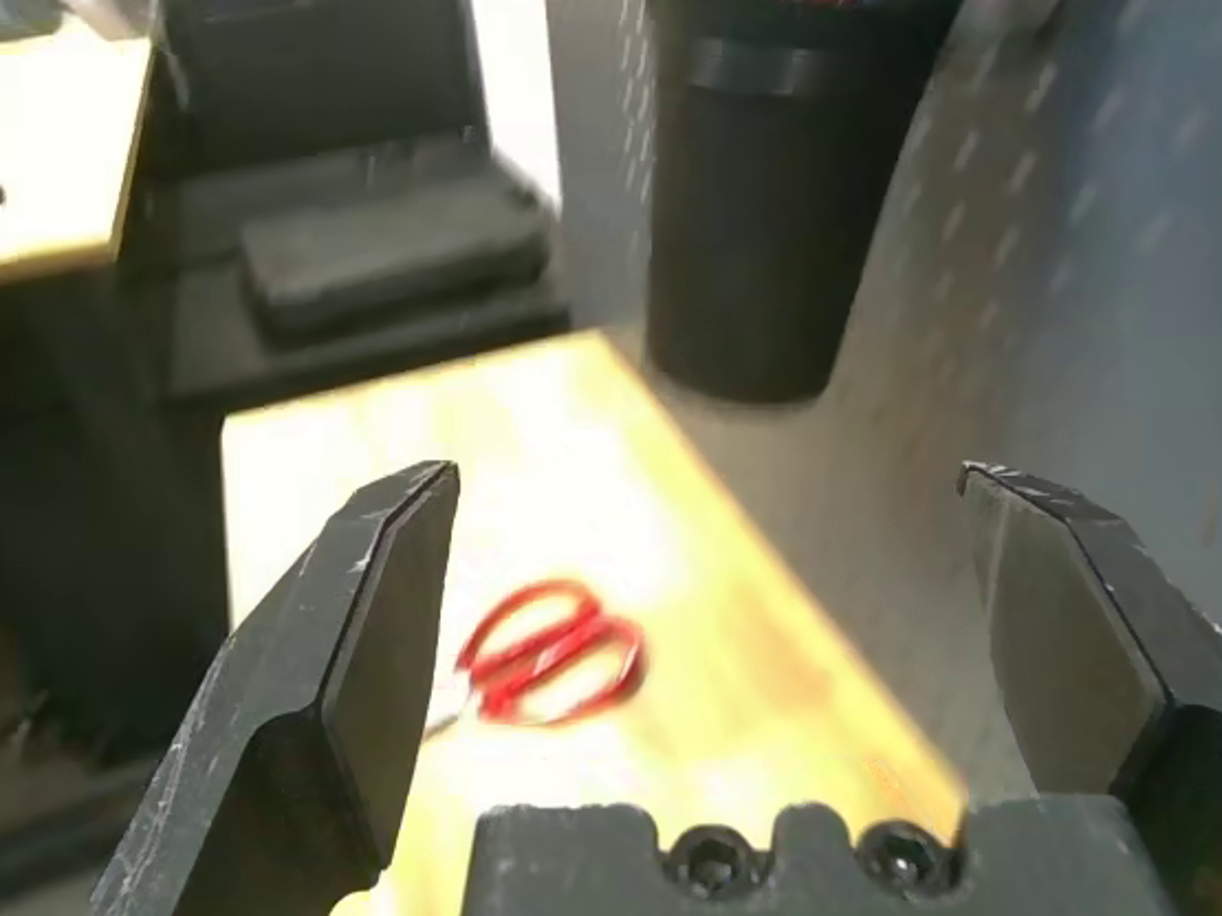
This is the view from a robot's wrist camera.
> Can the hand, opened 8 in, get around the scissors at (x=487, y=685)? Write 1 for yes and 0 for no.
1
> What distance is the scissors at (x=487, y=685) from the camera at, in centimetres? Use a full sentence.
From the viewpoint of this photo, the scissors at (x=487, y=685) is 43 cm away.
